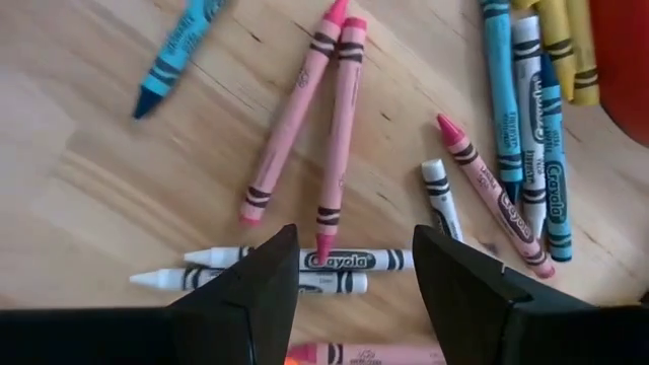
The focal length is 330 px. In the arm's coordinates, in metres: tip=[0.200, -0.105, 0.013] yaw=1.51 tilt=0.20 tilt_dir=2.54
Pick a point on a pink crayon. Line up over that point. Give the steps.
Pink crayon: at (467, 157)
Going straight down, the gripper lands at: (349, 213)
Error right in the picture ≈ 0.048 m
Error up in the picture ≈ 0.023 m
Picture right, in the arm's axes = (cos(yaw), sin(yaw)) = (cos(1.51), sin(1.51)) = (0.061, 0.998)
Picture up, in the arm's axes = (-sin(yaw), cos(yaw)) = (-0.998, 0.061)
Move = error right × picture right + error up × picture up = 0.048 × (0.061, 0.998) + 0.023 × (-0.998, 0.061) = (-0.020, 0.049) m
Goal = tip + move = (0.200, -0.105) + (-0.020, 0.049) = (0.180, -0.056) m
Length of the move = √((-0.020)² + 0.049²) = 0.053 m
Lined up already (within 0.02 m)? 0.053 ≥ 0.02, so no
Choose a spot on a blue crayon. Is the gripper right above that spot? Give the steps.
Blue crayon: at (184, 40)
Going straight down, the gripper lands at: (349, 213)
Error right in the picture ≈ -0.060 m
Error up in the picture ≈ 0.065 m
Picture right, in the arm's axes = (cos(yaw), sin(yaw)) = (cos(1.51), sin(1.51)) = (0.061, 0.998)
Picture up, in the arm's axes = (-sin(yaw), cos(yaw)) = (-0.998, 0.061)
Move = error right × picture right + error up × picture up = -0.060 × (0.061, 0.998) + 0.065 × (-0.998, 0.061) = (-0.069, -0.056) m
Goal = tip + move = (0.200, -0.105) + (-0.069, -0.056) = (0.131, -0.161) m
Length of the move = √((-0.069)² + (-0.056)²) = 0.089 m
Lined up (within 0.02 m)? 0.089 ≥ 0.02, so no
